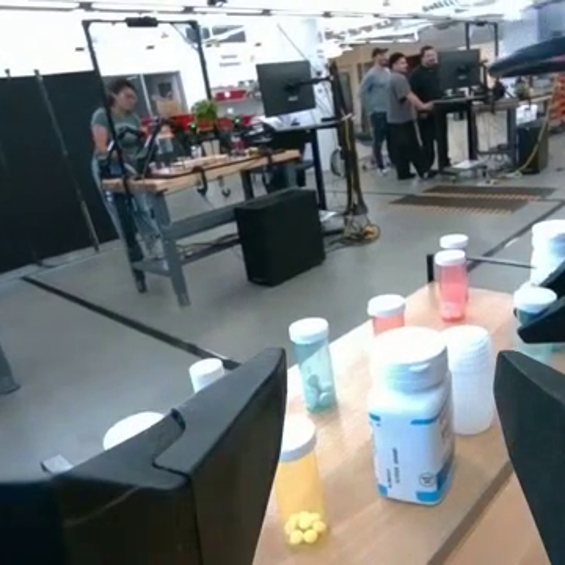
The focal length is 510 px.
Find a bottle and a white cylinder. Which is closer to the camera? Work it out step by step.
Bottle: pixel (408, 394), depth ≈ 24.5 cm
White cylinder: pixel (468, 338), depth ≈ 30.1 cm
Depths: 24.5 < 30.1
Answer: bottle
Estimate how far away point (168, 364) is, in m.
2.56
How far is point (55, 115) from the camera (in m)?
4.16
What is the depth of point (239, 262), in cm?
397.2
